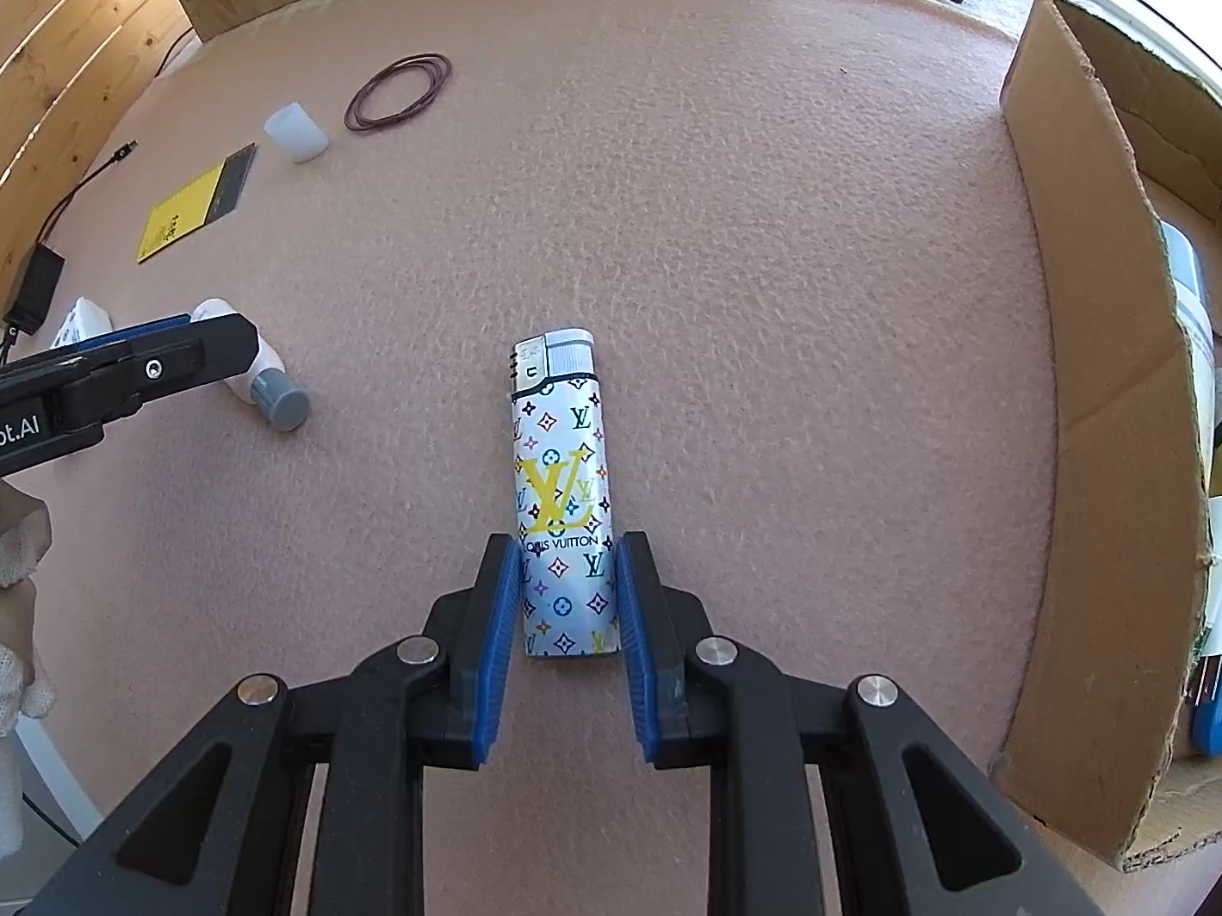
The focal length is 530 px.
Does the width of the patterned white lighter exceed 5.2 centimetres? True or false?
false
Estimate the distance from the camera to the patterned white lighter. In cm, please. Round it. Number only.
13
